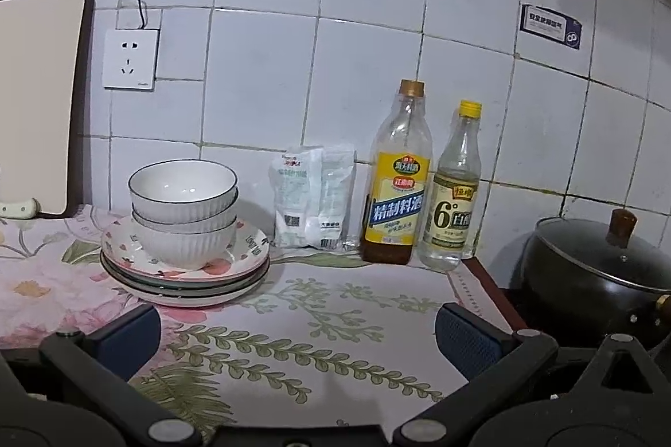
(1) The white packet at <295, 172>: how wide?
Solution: 6 cm
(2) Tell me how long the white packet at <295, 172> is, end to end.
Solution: 14 cm
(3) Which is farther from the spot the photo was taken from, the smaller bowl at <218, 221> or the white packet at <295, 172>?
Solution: the white packet
